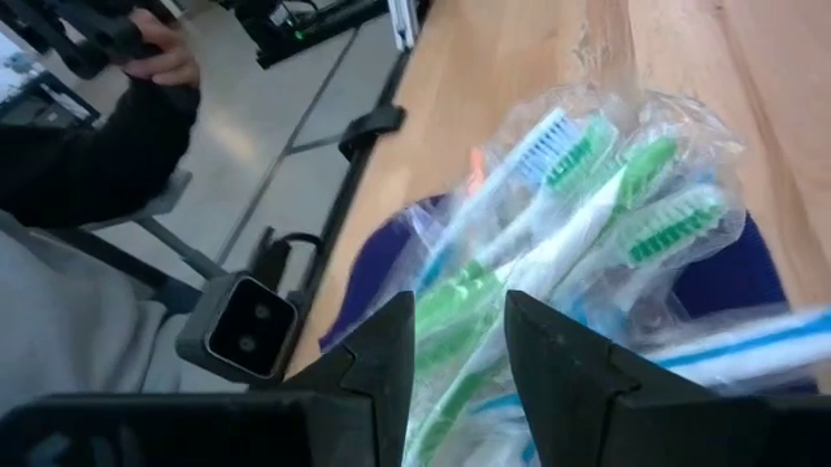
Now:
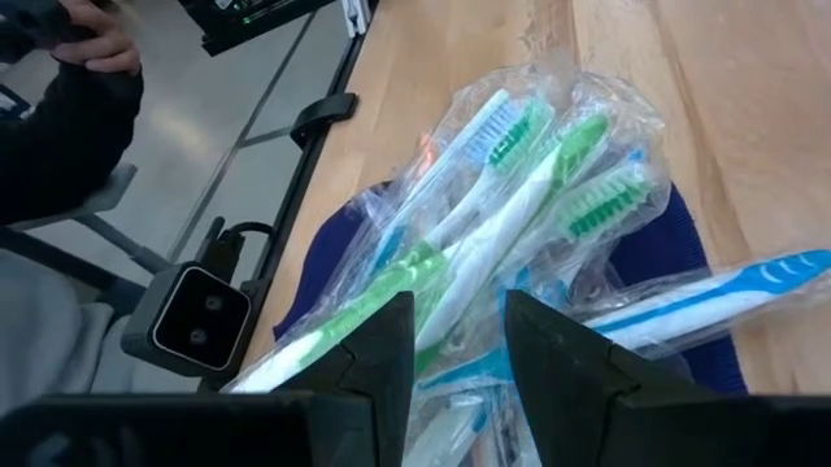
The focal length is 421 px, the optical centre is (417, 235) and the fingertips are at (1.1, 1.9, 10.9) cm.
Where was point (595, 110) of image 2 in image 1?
[663, 132]
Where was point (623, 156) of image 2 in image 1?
[692, 179]
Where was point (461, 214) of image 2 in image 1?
[514, 234]
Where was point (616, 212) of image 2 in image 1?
[682, 237]
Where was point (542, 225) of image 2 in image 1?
[601, 249]
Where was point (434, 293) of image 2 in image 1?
[486, 315]
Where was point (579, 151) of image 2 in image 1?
[646, 174]
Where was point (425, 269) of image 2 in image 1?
[475, 288]
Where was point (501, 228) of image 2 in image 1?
[559, 251]
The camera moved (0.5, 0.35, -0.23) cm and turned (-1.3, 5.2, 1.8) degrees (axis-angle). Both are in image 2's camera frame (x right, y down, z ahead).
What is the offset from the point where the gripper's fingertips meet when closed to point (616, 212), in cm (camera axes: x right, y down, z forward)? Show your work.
Match in image 1: (682, 237)
Lens distortion: small, but there's too little parallax to triangulate reliably
Depth ~ 12.6 cm
Right of the camera = (x - centre x) * depth / focal length = (616 - 417) * 12.6 / 421 = 6.0 cm
Down from the camera = (y - centre y) * depth / focal length = (212 - 235) * 12.6 / 421 = -0.7 cm
Offset = (right, down, depth) - fingertips = (6.0, -0.7, 12.6) - (1.1, 1.9, 10.9) = (4.9, -2.6, 1.7) cm
Between the fingers? no
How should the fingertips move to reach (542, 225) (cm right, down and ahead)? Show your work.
Match in image 1: (601, 249)
Lens distortion: small, but there's too little parallax to triangulate reliably
Depth ~ 13.2 cm
Right of the camera = (x - centre x) * depth / focal length = (542 - 417) * 13.2 / 421 = 3.9 cm
Down from the camera = (y - centre y) * depth / focal length = (225 - 235) * 13.2 / 421 = -0.3 cm
Offset = (right, down, depth) - fingertips = (3.9, -0.3, 13.2) - (1.1, 1.9, 10.9) = (2.8, -2.2, 2.3) cm
Between the fingers? no
